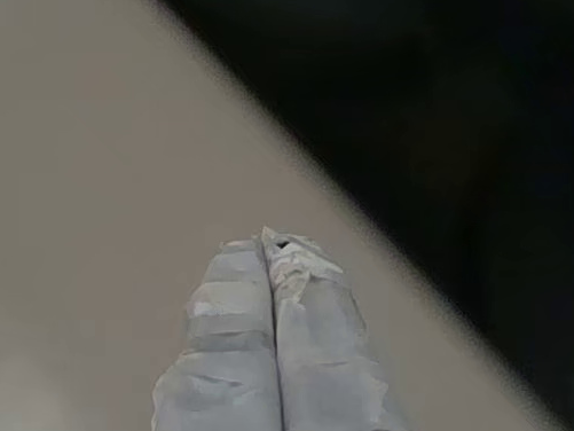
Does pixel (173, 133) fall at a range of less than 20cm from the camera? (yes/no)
no
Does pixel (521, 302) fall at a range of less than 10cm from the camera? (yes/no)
no
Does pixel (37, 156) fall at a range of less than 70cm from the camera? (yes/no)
yes
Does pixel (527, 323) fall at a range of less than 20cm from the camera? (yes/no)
no
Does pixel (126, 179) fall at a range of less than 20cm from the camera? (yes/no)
no
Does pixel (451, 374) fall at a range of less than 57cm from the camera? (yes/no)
yes
